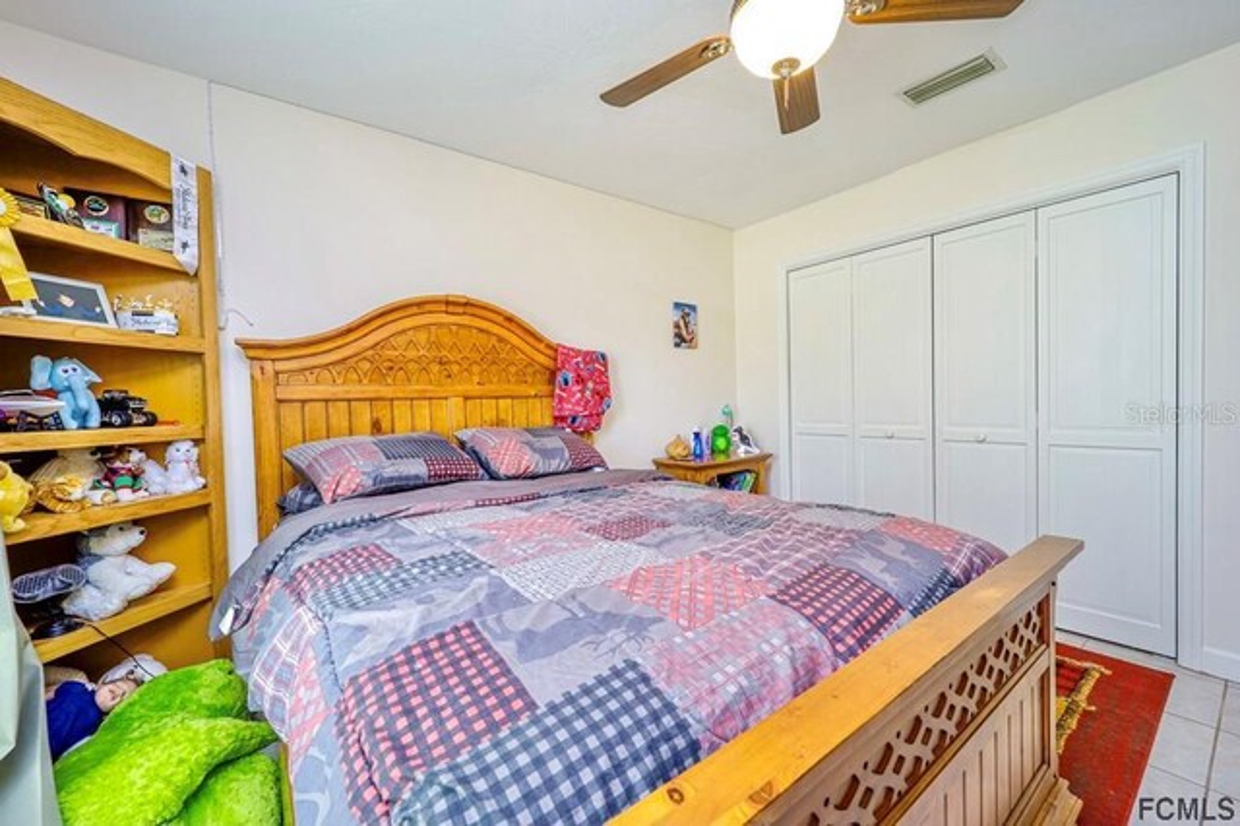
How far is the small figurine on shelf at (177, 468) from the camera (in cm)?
184.1
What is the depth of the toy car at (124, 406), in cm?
169.2
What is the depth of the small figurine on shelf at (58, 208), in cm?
163.2
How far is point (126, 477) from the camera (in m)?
1.739
